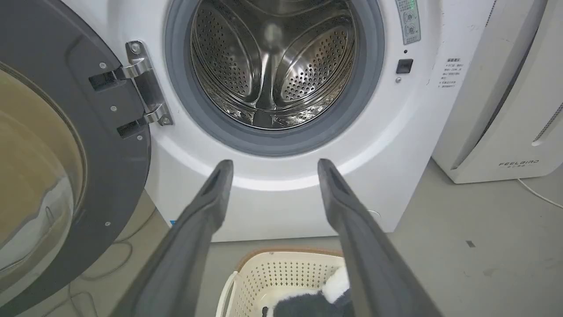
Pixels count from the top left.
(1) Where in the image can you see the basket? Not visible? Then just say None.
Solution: (272, 277)
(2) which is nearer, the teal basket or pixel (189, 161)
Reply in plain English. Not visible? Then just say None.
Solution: None
